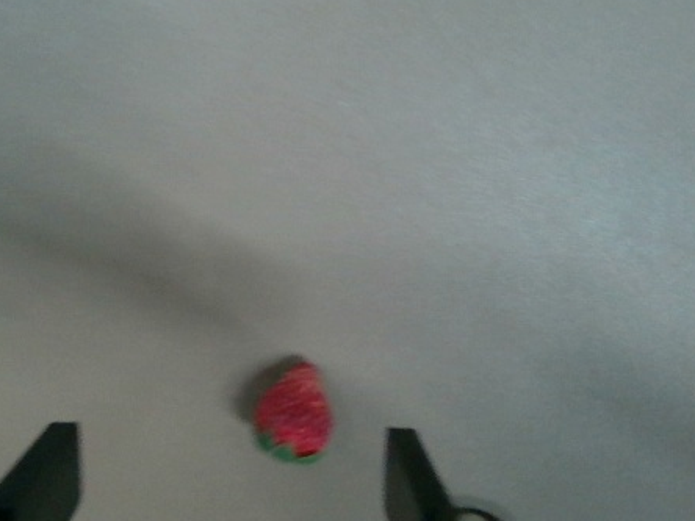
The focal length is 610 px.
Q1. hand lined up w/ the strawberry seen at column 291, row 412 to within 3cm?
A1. Yes.

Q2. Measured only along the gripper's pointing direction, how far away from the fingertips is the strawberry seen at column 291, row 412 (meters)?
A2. 0.062

